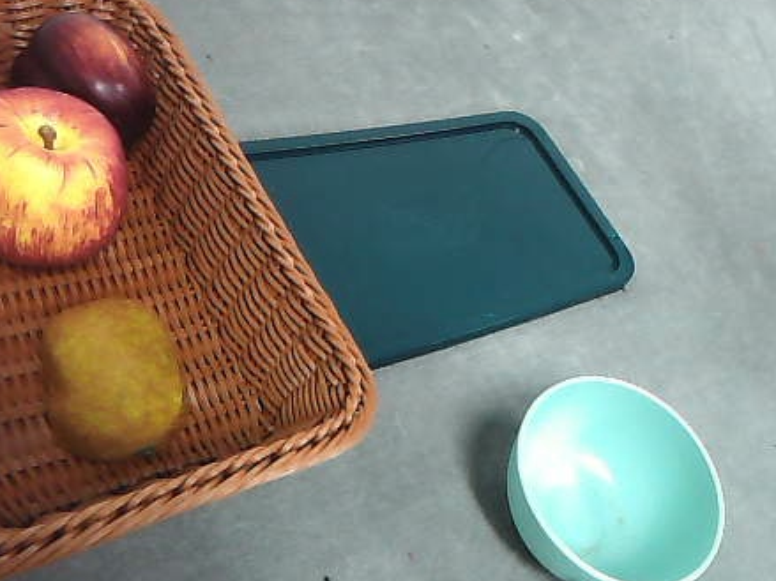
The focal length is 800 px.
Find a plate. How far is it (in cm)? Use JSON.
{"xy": [433, 225], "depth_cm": 51.6}
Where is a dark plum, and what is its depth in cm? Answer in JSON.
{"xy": [89, 66], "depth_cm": 37.8}
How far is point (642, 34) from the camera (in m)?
0.752
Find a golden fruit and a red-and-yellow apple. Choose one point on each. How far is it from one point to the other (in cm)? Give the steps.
Golden fruit: pixel (110, 377), depth ≈ 32.4 cm
Red-and-yellow apple: pixel (39, 173), depth ≈ 33.4 cm
Difference in the image plane ≈ 9.2 cm
Depth difference = 33.4 - 32.4 = 1.0 cm
Total distance = √(difference in the image plane² + depth difference²) = √(9.2² + 1.0²) = 9.3 cm
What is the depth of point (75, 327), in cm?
32.6
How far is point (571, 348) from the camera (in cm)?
51.8
